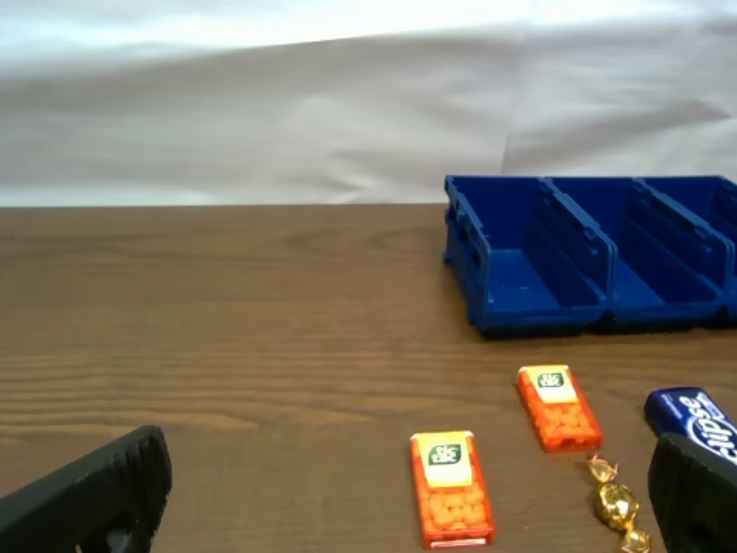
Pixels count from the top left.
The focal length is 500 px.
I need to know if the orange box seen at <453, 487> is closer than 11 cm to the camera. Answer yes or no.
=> No
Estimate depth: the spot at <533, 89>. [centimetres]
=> 55.0 cm
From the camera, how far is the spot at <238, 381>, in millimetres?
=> 357 mm
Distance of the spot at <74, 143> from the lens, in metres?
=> 0.565 m
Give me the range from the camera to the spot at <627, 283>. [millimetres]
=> 458 mm
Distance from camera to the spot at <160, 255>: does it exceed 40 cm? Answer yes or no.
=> Yes
